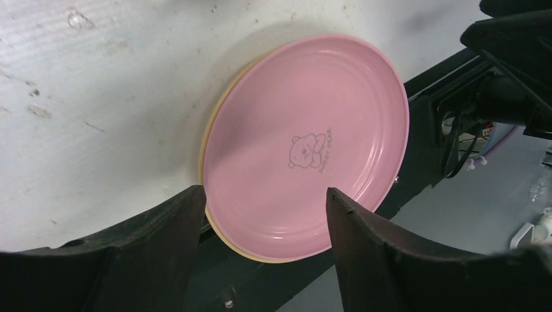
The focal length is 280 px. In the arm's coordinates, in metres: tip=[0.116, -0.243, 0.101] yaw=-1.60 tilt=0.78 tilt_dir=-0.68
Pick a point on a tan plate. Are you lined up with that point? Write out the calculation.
Tan plate: pixel (207, 156)
Spot straight below the gripper: (219, 158)
Error right in the image ≈ -0.010 m
Error up in the image ≈ 0.004 m
Image right, in the arm's axes = (cos(yaw), sin(yaw)) = (cos(-1.60), sin(-1.60)) = (-0.029, -1.000)
Image up, in the arm's axes = (-sin(yaw), cos(yaw)) = (1.000, -0.029)
Move = error right · image right + error up · image up = -0.010 · (-0.029, -1.000) + 0.004 · (1.000, -0.029) = (0.004, 0.010) m
Target = tip + move = (0.116, -0.243) + (0.004, 0.010) = (0.120, -0.233) m
Length of the move = √(0.004² + 0.010²) = 0.011 m
Lined up (within 0.02 m)? 0.011 < 0.02, so yes
